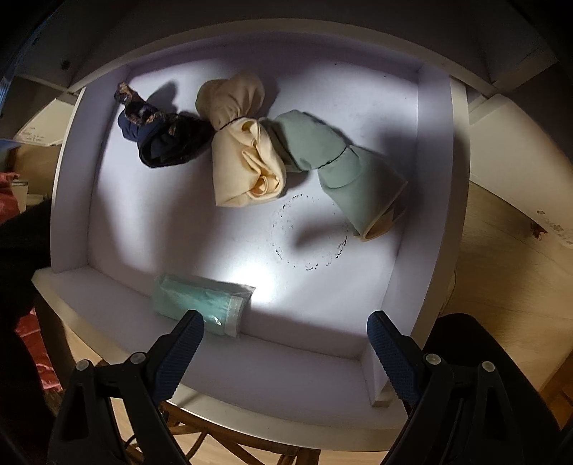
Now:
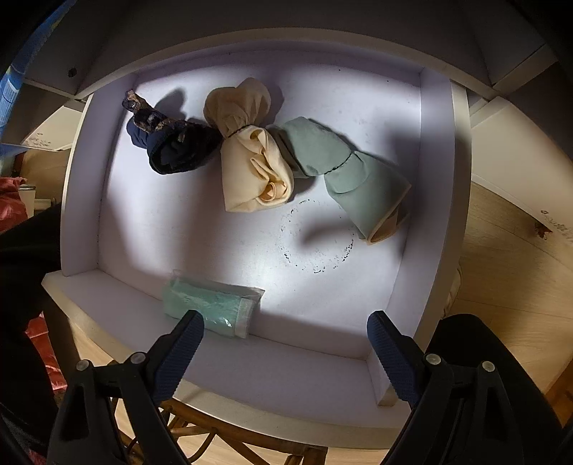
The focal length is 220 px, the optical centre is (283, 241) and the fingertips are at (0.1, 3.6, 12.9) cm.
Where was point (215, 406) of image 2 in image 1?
[204, 407]
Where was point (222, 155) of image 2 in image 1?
[213, 148]
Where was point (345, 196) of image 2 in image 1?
[339, 192]
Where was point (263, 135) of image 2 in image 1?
[255, 126]
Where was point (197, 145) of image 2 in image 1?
[188, 138]
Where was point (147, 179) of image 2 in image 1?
[137, 173]
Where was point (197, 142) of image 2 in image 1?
[188, 135]
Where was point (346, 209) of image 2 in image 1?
[339, 205]
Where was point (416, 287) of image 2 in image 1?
[412, 285]
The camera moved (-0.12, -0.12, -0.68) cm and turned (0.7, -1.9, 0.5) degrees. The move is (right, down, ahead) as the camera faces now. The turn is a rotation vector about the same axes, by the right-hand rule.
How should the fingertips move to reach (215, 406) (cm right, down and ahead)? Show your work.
Match in image 1: (204, 407)
Lens distortion: too large to triangulate
Depth: about 14.1 cm
Right of the camera: about -5.7 cm
Down from the camera: about 14.0 cm
Offset = (right, down, depth) - fingertips = (-5.7, 14.0, 14.1) - (0.1, 3.6, 12.9) = (-5.8, 10.4, 1.2) cm
If I closed now, would that point be between the fingertips? no
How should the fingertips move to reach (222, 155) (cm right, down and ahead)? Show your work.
Match in image 1: (213, 148)
Lens distortion: too large to triangulate
Depth: about 19.7 cm
Right of the camera: about -5.9 cm
Down from the camera: about -8.5 cm
Offset = (right, down, depth) - fingertips = (-5.9, -8.5, 19.7) - (0.1, 3.6, 12.9) = (-6.0, -12.1, 6.8) cm
If I closed now, would that point be between the fingertips? no
